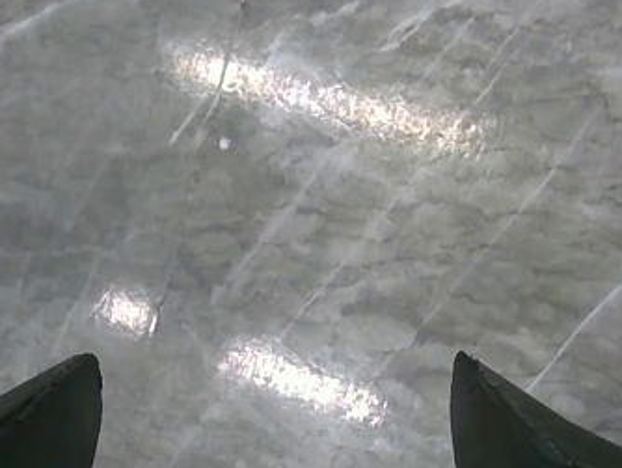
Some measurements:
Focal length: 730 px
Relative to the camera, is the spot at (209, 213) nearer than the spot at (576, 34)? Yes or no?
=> no
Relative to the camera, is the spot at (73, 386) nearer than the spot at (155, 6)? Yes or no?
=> yes
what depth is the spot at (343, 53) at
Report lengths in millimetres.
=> 262
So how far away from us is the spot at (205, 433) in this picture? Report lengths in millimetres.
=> 276
